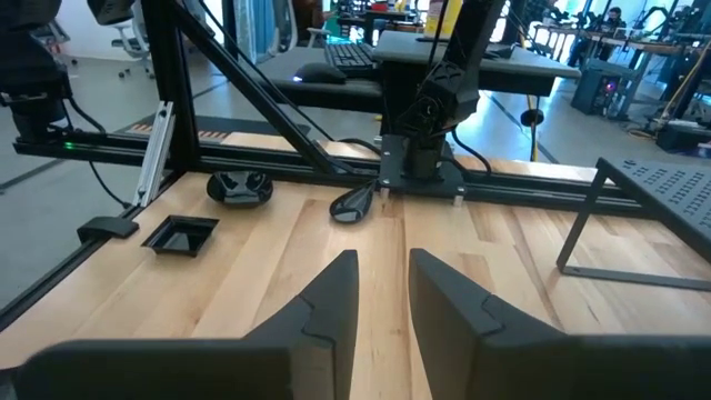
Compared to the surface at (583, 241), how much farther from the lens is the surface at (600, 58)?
About 379.1 cm.
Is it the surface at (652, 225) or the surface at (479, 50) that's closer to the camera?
Looks like the surface at (479, 50).
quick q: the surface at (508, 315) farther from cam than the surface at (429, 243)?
no
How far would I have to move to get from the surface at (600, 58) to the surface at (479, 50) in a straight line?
~497.1 cm
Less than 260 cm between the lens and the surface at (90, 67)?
no
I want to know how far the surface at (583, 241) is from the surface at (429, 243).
The distance is about 20.6 cm.
